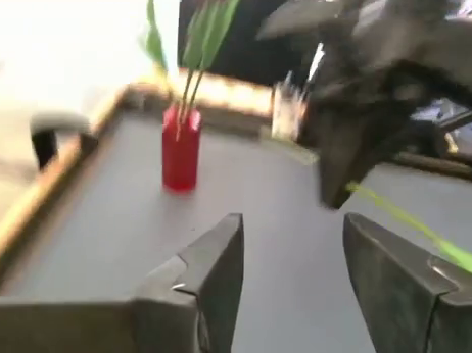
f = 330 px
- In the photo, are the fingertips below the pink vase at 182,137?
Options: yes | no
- yes
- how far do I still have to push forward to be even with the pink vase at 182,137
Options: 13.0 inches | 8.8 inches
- 13.0 inches
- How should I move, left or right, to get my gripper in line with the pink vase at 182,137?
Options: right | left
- left
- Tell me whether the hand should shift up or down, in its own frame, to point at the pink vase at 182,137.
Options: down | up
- down
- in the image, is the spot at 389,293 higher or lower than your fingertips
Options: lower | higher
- lower
